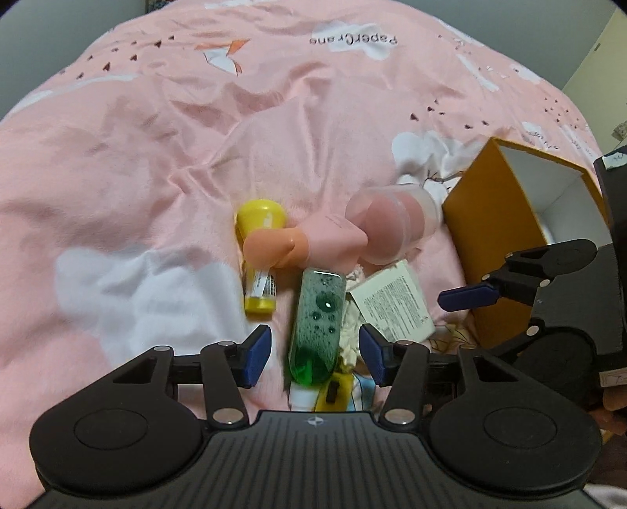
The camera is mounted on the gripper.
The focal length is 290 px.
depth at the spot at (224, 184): 22 cm.
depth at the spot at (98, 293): 13 cm.
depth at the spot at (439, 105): 43 cm.
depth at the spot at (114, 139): 15 cm.
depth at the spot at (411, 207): 23 cm.
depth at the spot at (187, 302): 18 cm.
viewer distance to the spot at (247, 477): 4 cm.
